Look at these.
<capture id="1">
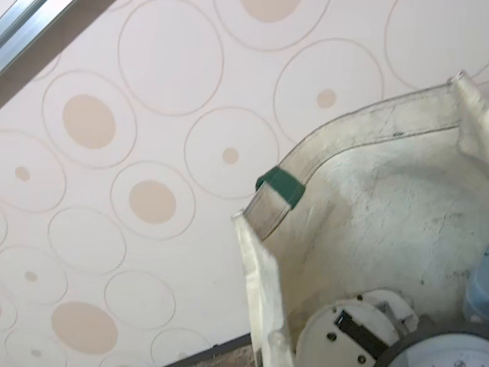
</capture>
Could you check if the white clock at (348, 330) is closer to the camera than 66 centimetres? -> Yes.
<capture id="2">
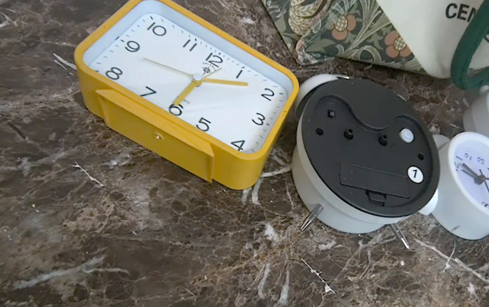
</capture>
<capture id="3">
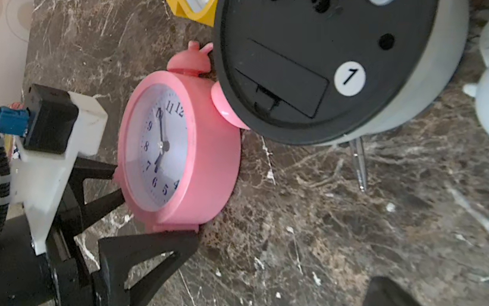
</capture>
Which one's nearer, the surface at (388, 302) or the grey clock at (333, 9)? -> The surface at (388, 302).
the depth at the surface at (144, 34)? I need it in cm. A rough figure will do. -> ~38 centimetres.
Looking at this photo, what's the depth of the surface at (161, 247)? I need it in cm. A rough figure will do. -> ~28 centimetres.
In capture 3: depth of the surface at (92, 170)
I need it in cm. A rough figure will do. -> ~31 centimetres.
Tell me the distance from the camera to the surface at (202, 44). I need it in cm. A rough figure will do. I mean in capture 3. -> ~32 centimetres.
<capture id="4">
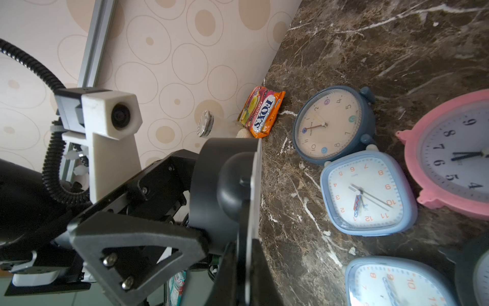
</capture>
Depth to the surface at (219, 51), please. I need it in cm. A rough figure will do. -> ~53 centimetres.
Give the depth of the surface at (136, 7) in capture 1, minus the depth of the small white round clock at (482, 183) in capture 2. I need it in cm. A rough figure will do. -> 10 centimetres.
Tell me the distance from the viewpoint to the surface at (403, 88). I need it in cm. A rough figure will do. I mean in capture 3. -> ~16 centimetres.
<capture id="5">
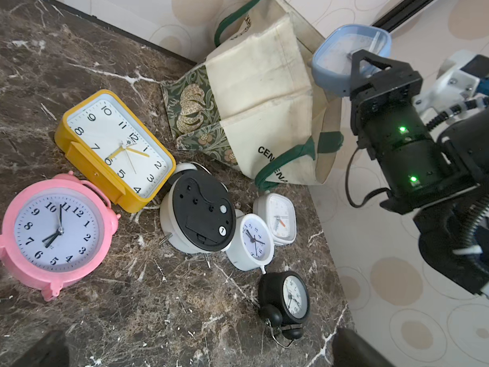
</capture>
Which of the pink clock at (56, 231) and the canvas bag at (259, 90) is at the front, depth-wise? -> The pink clock.
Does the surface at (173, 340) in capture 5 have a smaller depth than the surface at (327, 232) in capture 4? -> No.
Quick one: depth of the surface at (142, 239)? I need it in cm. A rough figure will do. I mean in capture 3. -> ~27 centimetres.
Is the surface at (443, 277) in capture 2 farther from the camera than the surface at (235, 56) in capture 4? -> No.
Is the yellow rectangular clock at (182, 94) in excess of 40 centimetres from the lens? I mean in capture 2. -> No.
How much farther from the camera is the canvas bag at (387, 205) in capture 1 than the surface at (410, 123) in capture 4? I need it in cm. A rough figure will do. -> 22 centimetres.
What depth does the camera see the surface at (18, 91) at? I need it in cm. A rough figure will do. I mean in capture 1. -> ~44 centimetres.
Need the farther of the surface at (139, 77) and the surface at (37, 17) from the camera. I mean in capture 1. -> The surface at (139, 77).
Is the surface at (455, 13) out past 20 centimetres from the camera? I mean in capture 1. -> Yes.
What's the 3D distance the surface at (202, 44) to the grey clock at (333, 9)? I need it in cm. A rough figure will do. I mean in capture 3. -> ~16 centimetres.
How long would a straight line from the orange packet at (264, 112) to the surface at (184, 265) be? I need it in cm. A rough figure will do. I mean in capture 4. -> ~39 centimetres.
